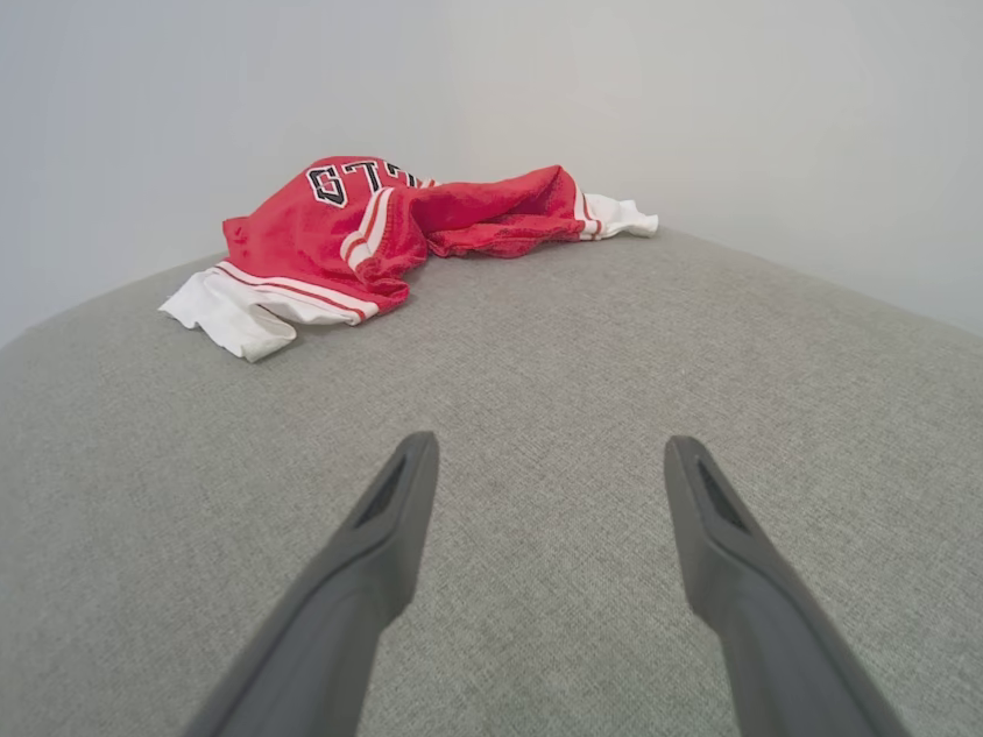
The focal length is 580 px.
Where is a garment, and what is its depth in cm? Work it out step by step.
Location: (294, 280)
Opposite edges: (168, 298), (565, 172)
Span in pixels = √((565 − 168)² + (298 − 172)²) = 417 px
Real span ≈ 30.7 cm
Distance from the camera = focal length × real span / span in pixels = 580 × 30.7 / 417 = 42.7 cm
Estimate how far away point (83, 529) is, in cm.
25.2
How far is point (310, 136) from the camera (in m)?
0.928
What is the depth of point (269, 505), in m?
0.240
